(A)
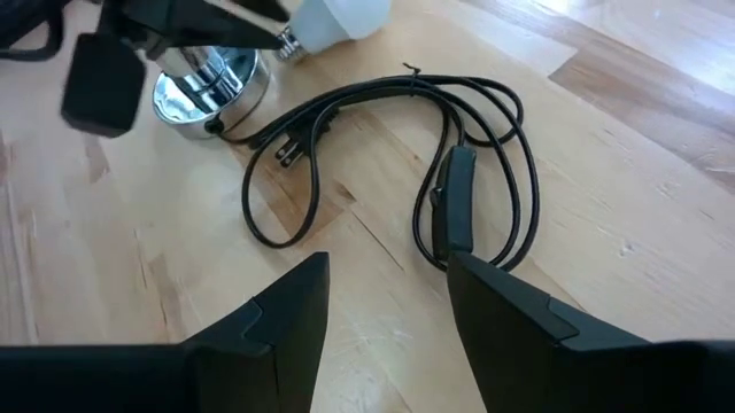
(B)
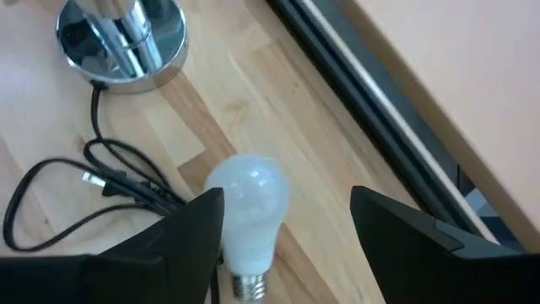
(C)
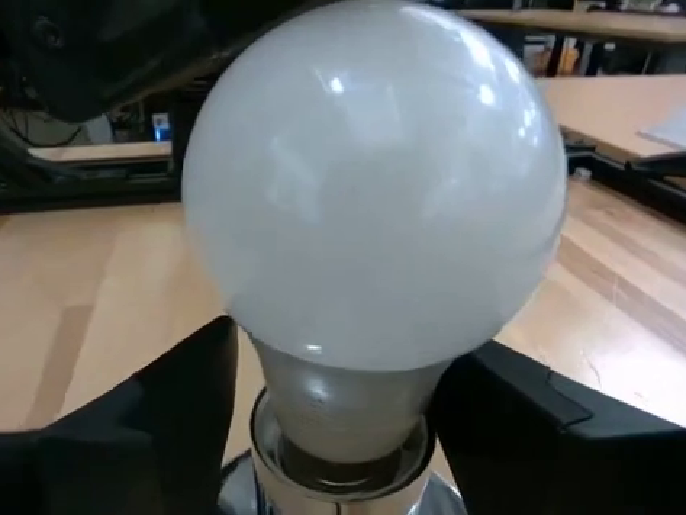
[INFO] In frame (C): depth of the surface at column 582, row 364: 23.9cm
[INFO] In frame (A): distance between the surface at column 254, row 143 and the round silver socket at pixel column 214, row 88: 5.3cm
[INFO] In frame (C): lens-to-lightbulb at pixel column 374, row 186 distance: 5.4cm
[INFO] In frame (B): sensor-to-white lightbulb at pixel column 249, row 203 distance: 15.9cm
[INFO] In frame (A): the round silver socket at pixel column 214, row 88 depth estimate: 27.5cm
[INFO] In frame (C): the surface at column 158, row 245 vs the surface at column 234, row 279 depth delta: 26.2cm
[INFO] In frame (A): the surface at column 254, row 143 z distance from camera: 26.8cm
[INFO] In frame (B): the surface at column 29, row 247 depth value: 18.3cm
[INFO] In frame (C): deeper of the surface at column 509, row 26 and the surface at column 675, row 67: the surface at column 509, row 26
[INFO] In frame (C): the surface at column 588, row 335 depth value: 26.0cm
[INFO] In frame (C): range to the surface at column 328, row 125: 5.4cm
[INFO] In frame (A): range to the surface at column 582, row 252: 18.2cm
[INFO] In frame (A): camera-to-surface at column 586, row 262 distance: 18.0cm
